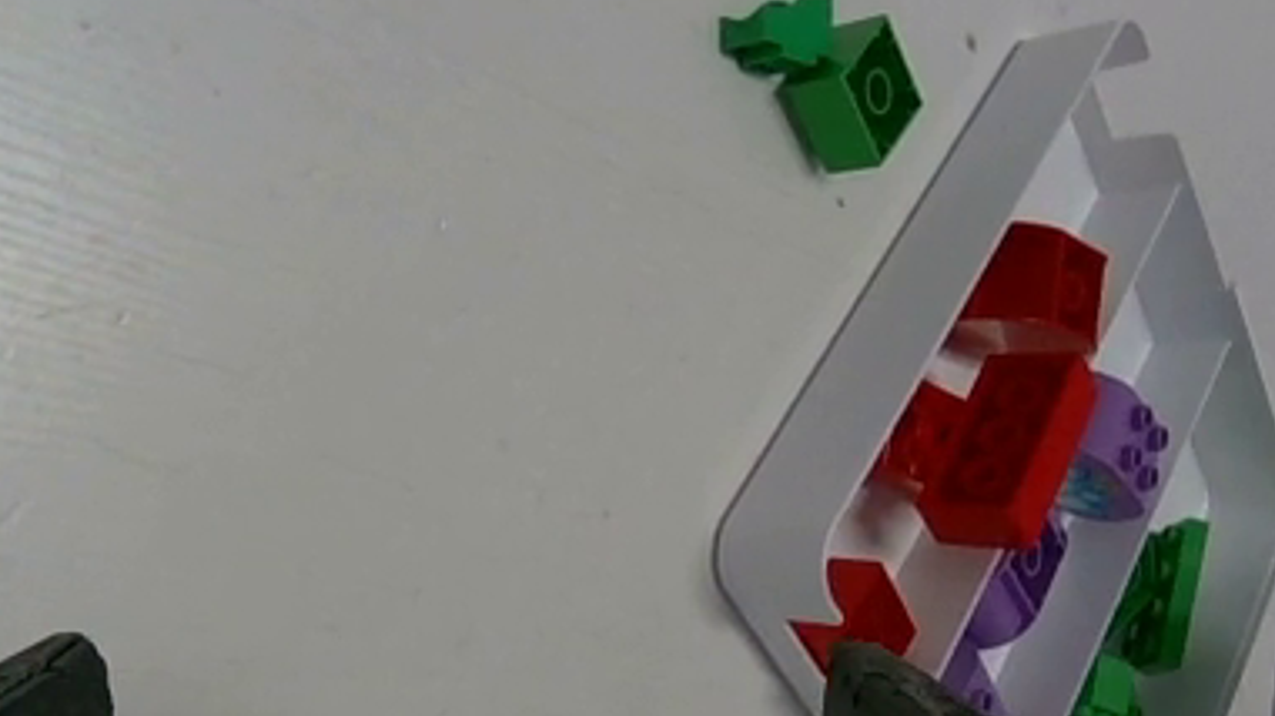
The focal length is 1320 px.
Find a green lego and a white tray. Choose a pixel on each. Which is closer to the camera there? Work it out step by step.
Green lego: at (848, 108), depth ≈ 37.4 cm
White tray: at (1035, 155), depth ≈ 42.2 cm
Compare the depths: 37.4 < 42.2
Closer: green lego
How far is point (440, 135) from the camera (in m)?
0.304
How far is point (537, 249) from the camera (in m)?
0.326
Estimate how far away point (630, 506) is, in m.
0.356
